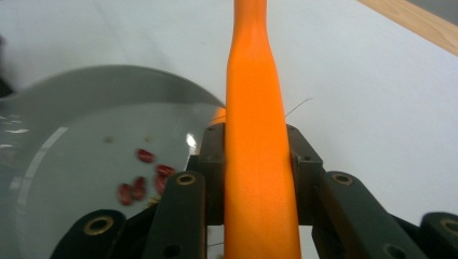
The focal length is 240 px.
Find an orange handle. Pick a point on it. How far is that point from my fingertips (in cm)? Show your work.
Where the fingertips would meet: pixel (247, 143), depth ≈ 11.2 cm
Orange handle: pixel (261, 232), depth ≈ 6.9 cm
Forward = object depth - fingertip depth = 6.9 - 11.2 = -4.3 cm
Right of the fingertips ≈ 0.1 cm
Down from the fingertips ≈ 2.4 cm
Straight-line distance = √(forward² + right² + down²) = √((-4.3)² + 0.1² + 2.4²) = 4.9 cm
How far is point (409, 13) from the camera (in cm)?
32.8
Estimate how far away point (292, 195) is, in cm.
7.5
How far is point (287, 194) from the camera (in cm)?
7.5
